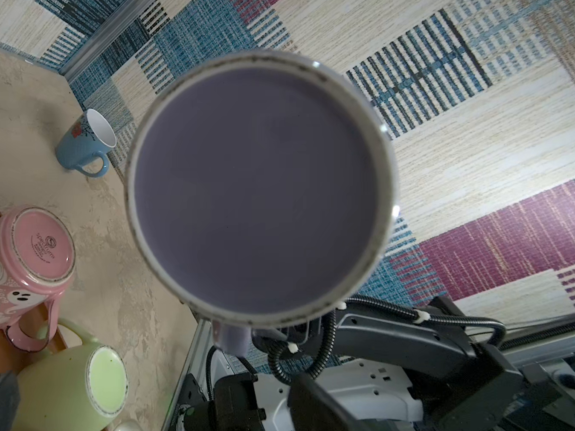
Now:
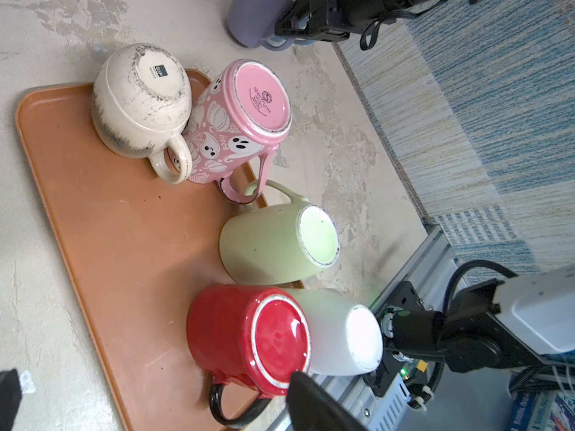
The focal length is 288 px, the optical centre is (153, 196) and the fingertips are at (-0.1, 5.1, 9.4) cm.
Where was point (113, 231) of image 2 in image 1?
out of view
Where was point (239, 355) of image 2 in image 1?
out of view
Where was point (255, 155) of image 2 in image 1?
[40, 303]
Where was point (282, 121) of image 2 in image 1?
[65, 268]
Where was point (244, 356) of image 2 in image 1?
out of view
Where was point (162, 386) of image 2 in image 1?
out of view
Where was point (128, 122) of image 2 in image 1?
out of view
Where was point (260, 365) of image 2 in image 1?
out of view
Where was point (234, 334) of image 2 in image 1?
out of view
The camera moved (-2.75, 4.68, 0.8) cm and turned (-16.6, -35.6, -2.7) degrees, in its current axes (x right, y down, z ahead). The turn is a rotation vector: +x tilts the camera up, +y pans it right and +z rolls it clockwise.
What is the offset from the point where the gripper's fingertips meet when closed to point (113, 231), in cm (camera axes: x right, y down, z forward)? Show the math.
Match in image 1: out of view, so can't triangulate
Depth by eye ~ 29.9 cm
Right of the camera ~ -4.2 cm
Down from the camera ~ 3.4 cm
Offset = (right, down, depth) - fingertips = (-4.2, 3.4, 29.9) - (-0.1, 5.1, 9.4) = (-4.1, -1.7, 20.5) cm
Between the fingers? no
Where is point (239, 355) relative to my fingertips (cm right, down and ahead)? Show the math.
Match in image 1: out of view, so can't triangulate
Depth by eye ~ 23.8 cm
Right of the camera ~ 7.1 cm
Down from the camera ~ 12.3 cm
Offset = (right, down, depth) - fingertips = (7.1, 12.3, 23.8) - (-0.1, 5.1, 9.4) = (7.2, 7.2, 14.4) cm
Between the fingers? no
